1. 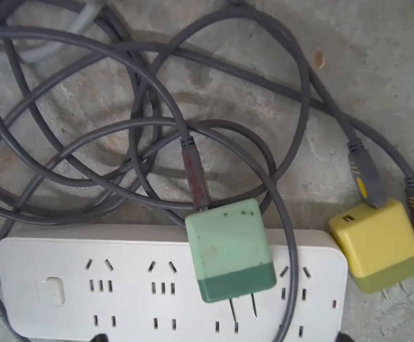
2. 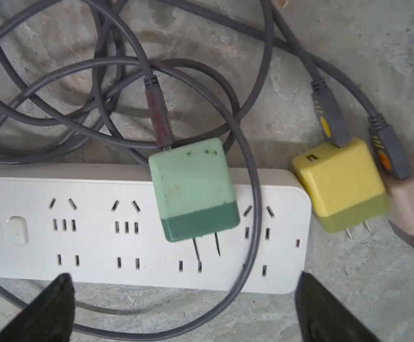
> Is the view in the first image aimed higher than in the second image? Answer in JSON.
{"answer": "yes"}
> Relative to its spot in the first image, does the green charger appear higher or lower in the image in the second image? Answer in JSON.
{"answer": "higher"}
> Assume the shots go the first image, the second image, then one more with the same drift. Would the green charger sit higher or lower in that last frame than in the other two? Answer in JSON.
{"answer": "higher"}
